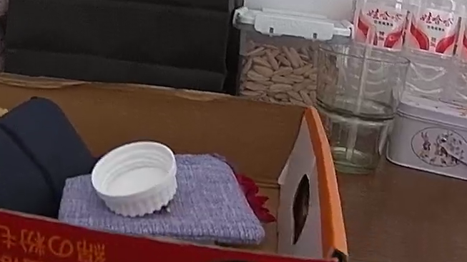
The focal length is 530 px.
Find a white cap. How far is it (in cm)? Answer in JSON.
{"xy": [135, 178], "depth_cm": 26.0}
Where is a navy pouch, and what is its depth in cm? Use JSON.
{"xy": [7, 156], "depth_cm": 27.3}
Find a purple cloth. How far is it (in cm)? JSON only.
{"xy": [172, 207], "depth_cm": 26.0}
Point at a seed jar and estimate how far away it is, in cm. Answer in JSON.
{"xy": [280, 56], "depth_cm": 51.8}
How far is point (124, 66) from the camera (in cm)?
55.7
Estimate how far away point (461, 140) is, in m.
0.464
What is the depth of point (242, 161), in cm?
41.5
